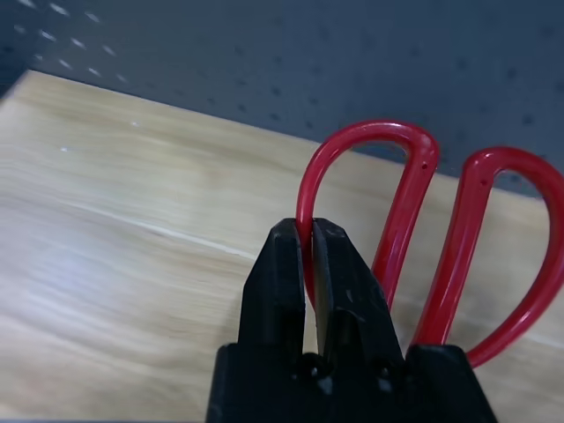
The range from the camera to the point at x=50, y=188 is 24 cm.
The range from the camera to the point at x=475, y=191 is 10 cm.
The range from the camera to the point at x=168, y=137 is 26 cm.
